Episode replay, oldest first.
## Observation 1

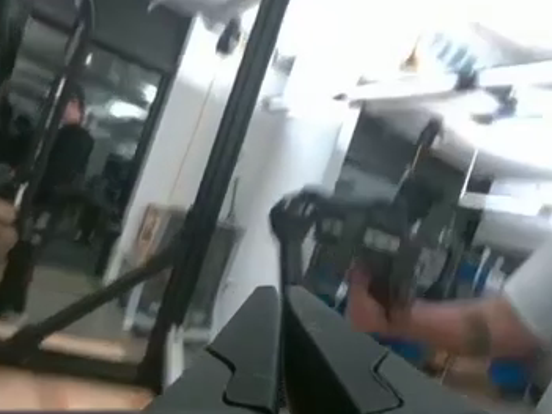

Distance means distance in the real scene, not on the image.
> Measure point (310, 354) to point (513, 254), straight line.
512 centimetres
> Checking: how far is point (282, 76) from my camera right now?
428 centimetres
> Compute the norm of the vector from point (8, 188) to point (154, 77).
238 centimetres
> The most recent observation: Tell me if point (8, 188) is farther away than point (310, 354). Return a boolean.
True
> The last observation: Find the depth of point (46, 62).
350 centimetres
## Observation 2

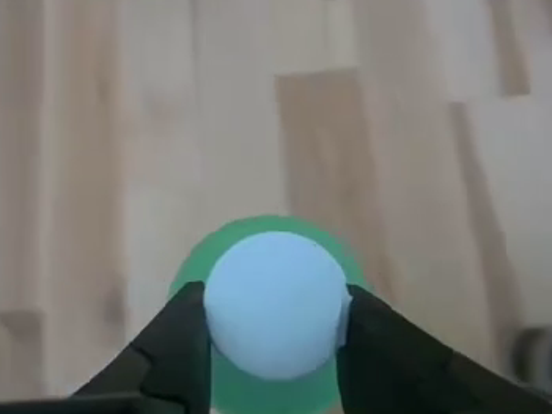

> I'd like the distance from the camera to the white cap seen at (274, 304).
9 centimetres
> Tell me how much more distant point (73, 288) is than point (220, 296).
17 centimetres
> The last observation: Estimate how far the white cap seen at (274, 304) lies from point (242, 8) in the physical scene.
25 centimetres
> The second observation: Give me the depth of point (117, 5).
30 centimetres
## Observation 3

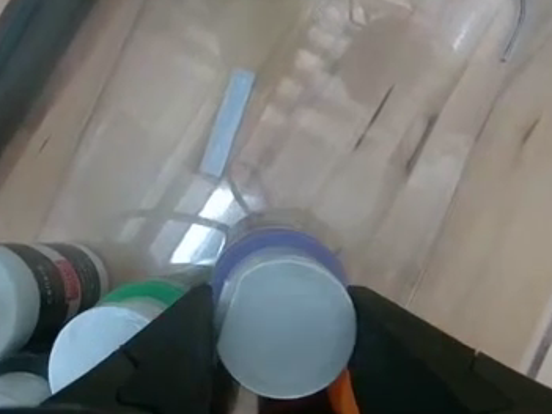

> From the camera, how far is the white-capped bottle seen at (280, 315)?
9 centimetres
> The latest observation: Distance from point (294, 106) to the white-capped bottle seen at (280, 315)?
13 centimetres
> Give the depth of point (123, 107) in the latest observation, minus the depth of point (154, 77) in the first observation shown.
-434 centimetres
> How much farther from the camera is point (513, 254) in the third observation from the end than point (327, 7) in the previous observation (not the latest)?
442 centimetres
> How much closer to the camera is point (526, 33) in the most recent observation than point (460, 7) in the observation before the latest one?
8 centimetres
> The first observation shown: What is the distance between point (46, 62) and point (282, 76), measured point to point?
184 centimetres
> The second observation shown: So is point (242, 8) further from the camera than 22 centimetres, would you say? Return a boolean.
True
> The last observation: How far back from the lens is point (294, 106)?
21 centimetres
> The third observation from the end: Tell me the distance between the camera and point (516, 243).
472 centimetres
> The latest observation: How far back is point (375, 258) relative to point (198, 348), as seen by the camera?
13 centimetres
